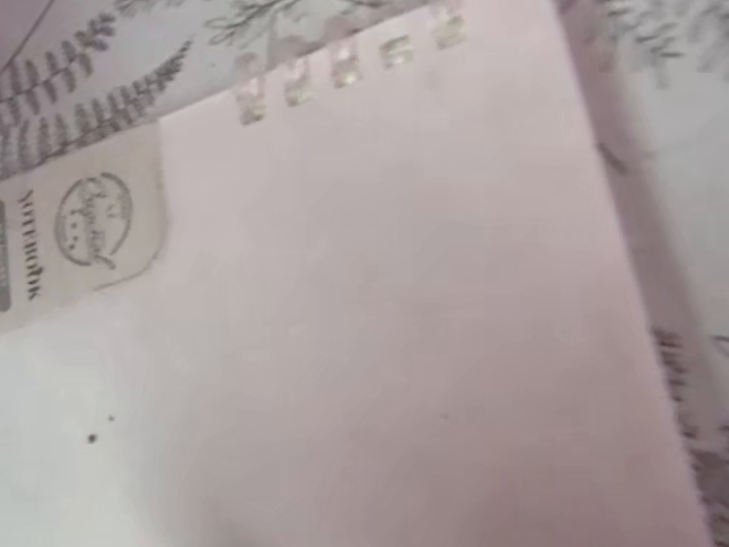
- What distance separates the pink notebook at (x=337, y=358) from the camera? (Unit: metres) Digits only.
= 0.140
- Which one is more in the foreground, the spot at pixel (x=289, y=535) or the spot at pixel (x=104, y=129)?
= spot at pixel (x=289, y=535)
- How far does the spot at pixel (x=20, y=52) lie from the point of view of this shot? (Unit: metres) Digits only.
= 0.174
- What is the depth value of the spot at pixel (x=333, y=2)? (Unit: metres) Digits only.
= 0.155
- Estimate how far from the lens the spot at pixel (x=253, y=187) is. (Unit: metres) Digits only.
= 0.151
